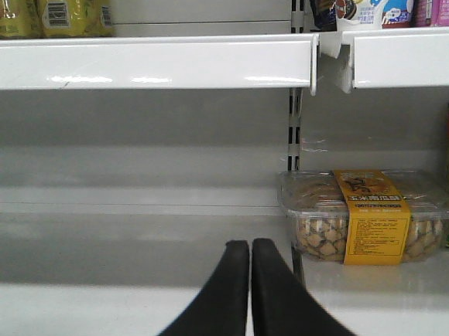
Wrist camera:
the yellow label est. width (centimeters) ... 7
